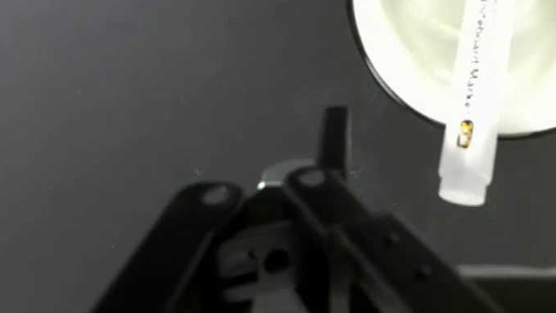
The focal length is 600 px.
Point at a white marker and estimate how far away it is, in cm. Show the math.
Position in the image: (486, 19)
Edges: (462, 22), (509, 30)
Size in the image = √((509 - 462)² + (30 - 22)²) = 48 px
True size ≈ 1.5 cm
Depth = focal length · true size / size in the image = 600 · 1.5 / 48 = 18.8 cm
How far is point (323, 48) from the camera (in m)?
0.272
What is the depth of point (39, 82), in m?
0.285
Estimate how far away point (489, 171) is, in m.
0.171
